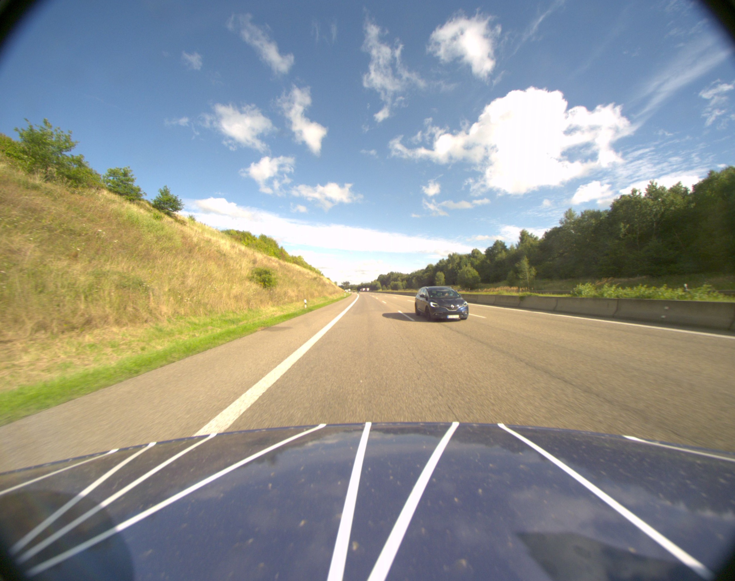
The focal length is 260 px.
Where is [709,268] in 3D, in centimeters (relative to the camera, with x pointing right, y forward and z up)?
(4485, 3397, 329)

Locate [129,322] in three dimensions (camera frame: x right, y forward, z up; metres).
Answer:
(-8.63, 9.29, -1.06)

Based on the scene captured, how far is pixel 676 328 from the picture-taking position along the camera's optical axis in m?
8.76

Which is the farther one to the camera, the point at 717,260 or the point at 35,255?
the point at 717,260

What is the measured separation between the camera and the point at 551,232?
219 feet

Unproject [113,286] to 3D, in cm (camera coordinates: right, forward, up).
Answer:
(-1032, 1043, 26)

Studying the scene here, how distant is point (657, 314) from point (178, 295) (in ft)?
66.2

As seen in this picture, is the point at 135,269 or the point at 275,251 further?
the point at 275,251

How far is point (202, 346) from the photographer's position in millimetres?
8051

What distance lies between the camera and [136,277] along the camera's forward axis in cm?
1249

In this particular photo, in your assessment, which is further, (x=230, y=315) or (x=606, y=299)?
(x=230, y=315)

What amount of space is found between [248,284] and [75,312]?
16403 mm

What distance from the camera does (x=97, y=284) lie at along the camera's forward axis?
355 inches

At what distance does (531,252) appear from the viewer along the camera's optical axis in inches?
3058

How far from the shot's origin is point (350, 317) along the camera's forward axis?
16211 millimetres

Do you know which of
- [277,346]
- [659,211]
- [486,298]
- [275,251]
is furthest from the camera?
[275,251]

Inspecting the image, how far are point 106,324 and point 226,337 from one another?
11.9 feet

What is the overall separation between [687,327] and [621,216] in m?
57.2

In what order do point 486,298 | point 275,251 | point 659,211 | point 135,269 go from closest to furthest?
point 135,269 < point 486,298 < point 659,211 < point 275,251

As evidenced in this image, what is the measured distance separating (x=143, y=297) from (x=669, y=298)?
20.8 m

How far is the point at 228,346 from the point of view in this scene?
851 centimetres

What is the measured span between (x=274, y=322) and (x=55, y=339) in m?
7.56

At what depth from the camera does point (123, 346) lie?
8.20 m
